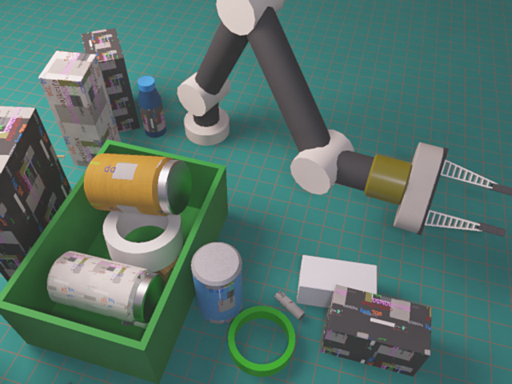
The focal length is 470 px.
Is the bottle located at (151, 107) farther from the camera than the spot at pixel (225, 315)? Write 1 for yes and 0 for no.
1
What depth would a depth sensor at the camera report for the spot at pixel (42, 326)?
58.0 cm
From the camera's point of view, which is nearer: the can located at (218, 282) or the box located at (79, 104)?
the can
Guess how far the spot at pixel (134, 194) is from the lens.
64.0 cm
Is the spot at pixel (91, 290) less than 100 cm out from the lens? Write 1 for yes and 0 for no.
1
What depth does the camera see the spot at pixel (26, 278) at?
61.4 cm
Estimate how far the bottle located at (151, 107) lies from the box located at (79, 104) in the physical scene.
14.6 cm
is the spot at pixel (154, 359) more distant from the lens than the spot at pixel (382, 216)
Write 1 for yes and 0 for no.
0
